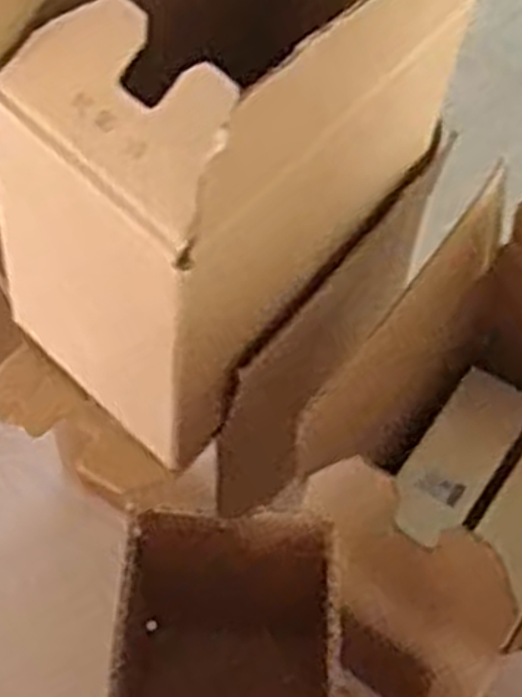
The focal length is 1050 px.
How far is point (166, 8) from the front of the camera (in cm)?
57.2

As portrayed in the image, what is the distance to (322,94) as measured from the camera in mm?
447

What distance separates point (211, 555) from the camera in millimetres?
566

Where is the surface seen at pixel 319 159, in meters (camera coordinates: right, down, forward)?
(0.027, -0.084, 0.494)

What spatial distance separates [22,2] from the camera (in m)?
0.477

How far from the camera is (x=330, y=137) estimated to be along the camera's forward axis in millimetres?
490

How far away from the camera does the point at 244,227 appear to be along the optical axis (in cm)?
45.9

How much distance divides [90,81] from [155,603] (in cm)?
27.1

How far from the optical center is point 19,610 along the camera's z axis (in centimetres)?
66.1

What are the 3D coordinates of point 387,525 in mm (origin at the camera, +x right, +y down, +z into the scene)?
(60, 84, 492)

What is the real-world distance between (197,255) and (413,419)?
294mm

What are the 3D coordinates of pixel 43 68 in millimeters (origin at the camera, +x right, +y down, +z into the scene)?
(-94, -119, 476)

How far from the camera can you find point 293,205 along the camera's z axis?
499mm

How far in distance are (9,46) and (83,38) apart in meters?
0.040

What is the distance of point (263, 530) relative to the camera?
442 mm

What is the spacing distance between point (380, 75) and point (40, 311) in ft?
0.731

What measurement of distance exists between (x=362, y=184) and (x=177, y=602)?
0.245 m

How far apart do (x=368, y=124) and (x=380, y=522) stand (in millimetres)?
192
